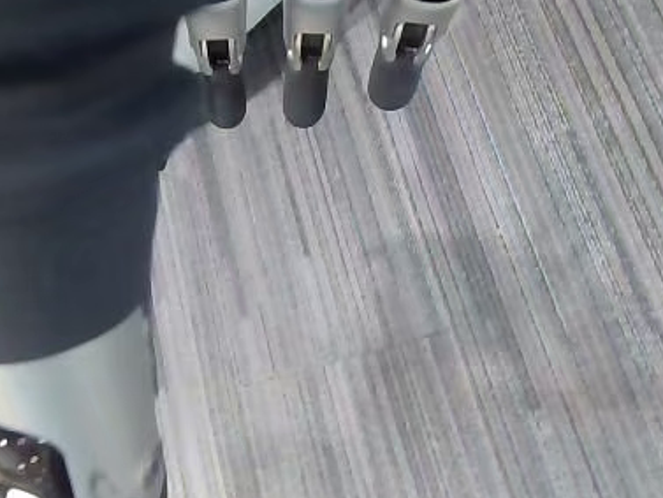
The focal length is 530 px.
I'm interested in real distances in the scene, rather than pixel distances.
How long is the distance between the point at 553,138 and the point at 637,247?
13.4cm

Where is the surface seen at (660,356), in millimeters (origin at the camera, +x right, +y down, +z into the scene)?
(293, 97, 537)

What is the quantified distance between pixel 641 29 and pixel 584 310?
28.3 cm

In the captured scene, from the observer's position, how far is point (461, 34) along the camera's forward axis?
25.74 inches

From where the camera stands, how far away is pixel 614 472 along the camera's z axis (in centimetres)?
53.7

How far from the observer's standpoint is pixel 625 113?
573 millimetres

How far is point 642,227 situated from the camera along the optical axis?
0.556 m

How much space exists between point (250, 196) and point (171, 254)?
17.0 cm

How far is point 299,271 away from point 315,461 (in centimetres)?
23.6

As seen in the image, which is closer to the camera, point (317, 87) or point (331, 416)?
point (317, 87)

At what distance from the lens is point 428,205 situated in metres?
0.641

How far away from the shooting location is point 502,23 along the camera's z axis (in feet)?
2.087

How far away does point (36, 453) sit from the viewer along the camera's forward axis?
0.183 ft

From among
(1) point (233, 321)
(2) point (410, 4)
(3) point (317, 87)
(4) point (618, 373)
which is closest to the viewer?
(2) point (410, 4)

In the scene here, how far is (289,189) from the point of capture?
0.728 m

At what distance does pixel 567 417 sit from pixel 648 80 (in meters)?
0.336

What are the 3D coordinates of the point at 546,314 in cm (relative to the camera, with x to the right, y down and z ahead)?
(21.1, 6.5, 57.7)

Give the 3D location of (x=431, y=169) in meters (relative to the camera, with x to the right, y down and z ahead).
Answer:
(0.114, -0.093, 0.645)

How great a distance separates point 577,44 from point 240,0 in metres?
0.592

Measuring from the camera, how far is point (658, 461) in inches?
20.68

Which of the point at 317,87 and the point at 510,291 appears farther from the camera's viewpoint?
the point at 510,291

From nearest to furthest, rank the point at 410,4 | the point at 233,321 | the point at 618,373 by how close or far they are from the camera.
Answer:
the point at 410,4, the point at 618,373, the point at 233,321
